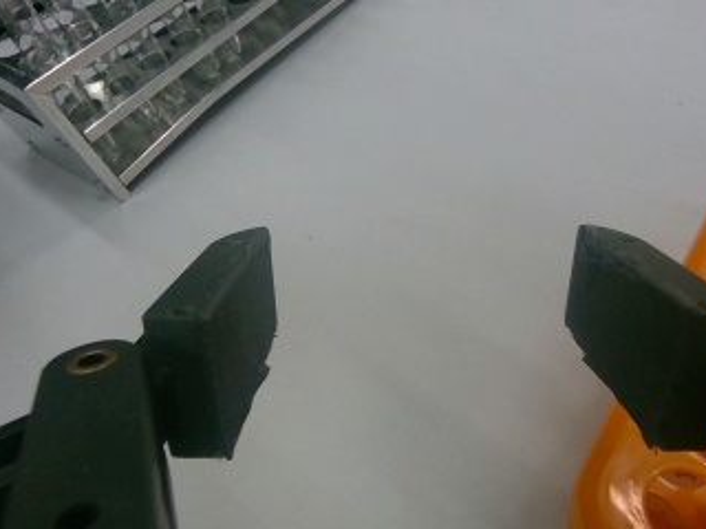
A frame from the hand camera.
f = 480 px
Give the depth of the spot at (197, 51) relative to the camera.
1) 0.582 meters 2) 0.268 meters
=> 2)
Quick one: the spot at (378, 333) or the spot at (499, 126), which is farther out from the camera?
1) the spot at (499, 126) 2) the spot at (378, 333)
=> 1)
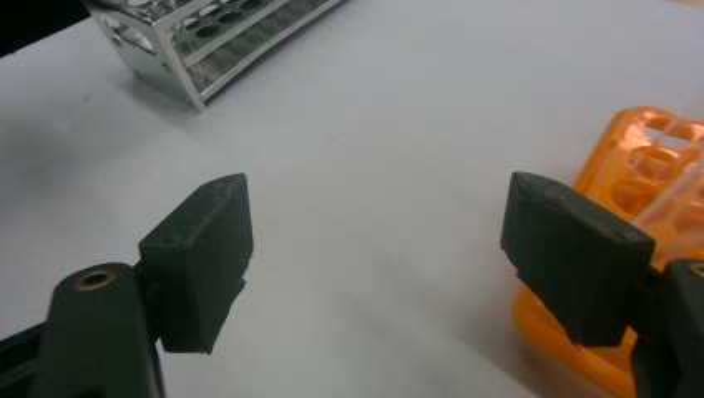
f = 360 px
Give the depth of the spot at (175, 292) relative to the camera.
1) 0.069 meters 2) 0.147 meters
=> 1)
Quick one: the spot at (263, 355) or the spot at (309, 115), which is farther out from the camera?
1) the spot at (263, 355) 2) the spot at (309, 115)
=> 2)
